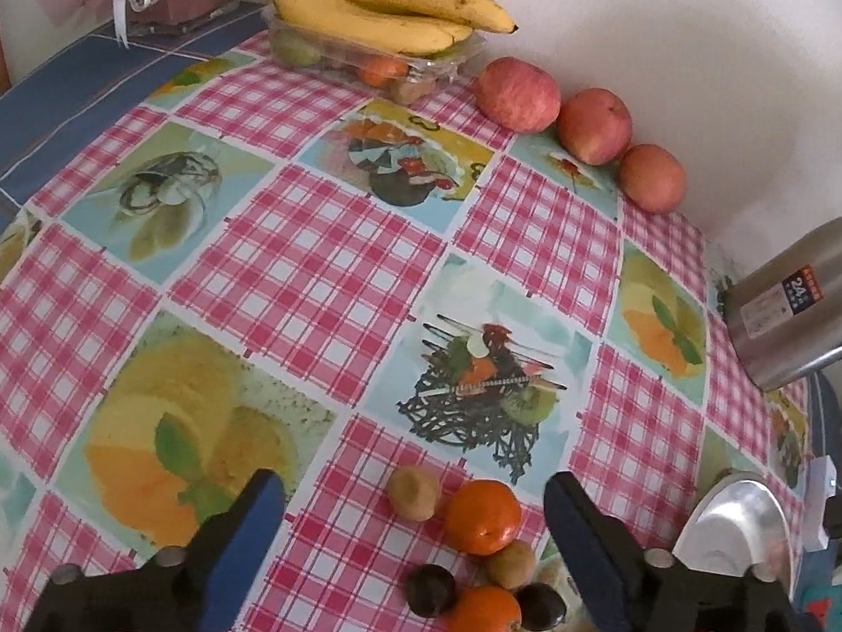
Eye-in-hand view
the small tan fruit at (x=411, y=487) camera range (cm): 17.5
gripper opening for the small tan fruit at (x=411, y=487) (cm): 2.4
